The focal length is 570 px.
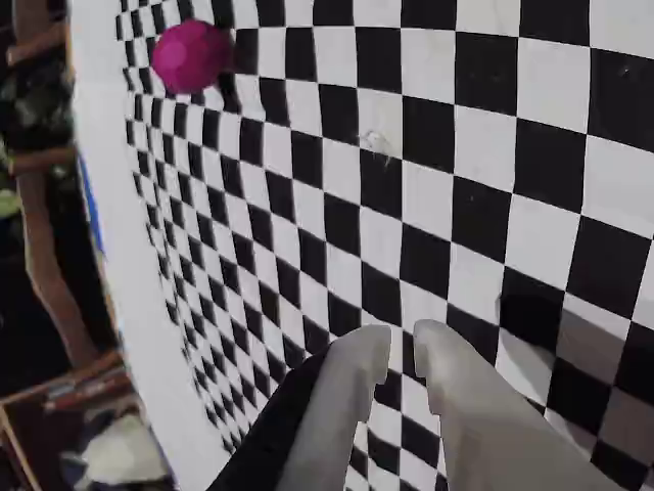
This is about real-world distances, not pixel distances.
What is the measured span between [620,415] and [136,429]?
136.6 cm

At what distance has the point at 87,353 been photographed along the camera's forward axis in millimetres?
758

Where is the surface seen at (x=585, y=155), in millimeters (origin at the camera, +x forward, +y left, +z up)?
(118, -50, 19)

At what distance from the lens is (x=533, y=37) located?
0.12 m

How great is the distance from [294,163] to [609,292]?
131 mm

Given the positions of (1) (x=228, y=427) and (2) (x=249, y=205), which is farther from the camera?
(1) (x=228, y=427)

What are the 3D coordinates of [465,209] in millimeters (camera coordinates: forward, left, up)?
(152, -27, 9)

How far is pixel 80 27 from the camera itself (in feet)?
1.41

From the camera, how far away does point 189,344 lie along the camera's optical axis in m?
0.40

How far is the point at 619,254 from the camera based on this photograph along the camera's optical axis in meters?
0.12

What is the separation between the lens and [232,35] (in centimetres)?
22.1

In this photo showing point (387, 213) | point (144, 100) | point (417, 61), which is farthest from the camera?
point (144, 100)

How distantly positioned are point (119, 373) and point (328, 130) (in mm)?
1290

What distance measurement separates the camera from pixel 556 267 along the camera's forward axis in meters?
0.13

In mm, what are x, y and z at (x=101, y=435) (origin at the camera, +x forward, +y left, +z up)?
(1229, 698, -509)

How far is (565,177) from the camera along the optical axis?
0.12 metres

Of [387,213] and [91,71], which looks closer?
[387,213]

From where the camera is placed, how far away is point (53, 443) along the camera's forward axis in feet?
4.06

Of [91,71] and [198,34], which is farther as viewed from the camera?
[91,71]

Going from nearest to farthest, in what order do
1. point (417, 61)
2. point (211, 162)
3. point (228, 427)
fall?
point (417, 61)
point (211, 162)
point (228, 427)

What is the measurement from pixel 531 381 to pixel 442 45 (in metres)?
0.10

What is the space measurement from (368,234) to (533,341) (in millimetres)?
69

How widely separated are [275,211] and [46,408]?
1260 mm
